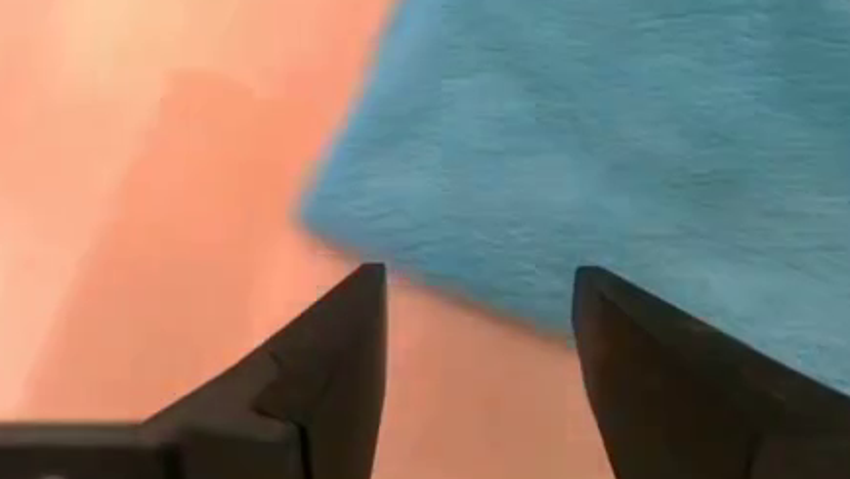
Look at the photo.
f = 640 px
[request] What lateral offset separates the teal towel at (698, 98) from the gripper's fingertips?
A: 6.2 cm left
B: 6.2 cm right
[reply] B
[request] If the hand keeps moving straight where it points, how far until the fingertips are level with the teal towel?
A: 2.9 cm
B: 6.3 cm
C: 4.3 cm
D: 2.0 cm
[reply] B
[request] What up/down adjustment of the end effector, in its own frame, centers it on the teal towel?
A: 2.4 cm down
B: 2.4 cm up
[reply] B
